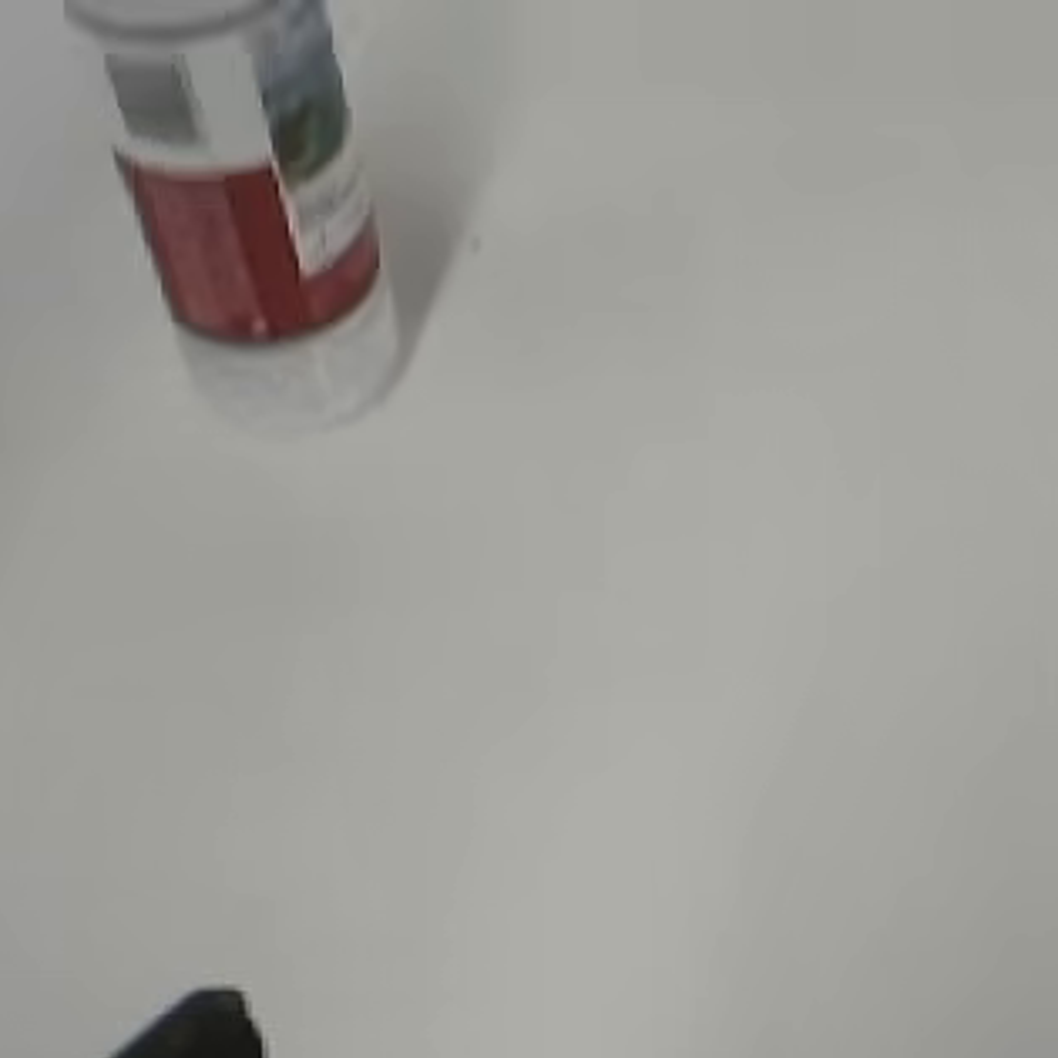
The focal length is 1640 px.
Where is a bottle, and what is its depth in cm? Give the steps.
Location: (243, 199)
Edge pixels: (139, 226), (362, 174)
Span in the image = sqrt((362 - 139)^2 + (226 - 174)^2) = 229 px
True span ≈ 5.9 cm
Depth = focal length * true span / span in the image = 1640 * 5.9 / 229 = 42.3 cm
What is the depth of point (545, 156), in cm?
56.3
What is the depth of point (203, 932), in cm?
39.3
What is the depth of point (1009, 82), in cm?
57.8
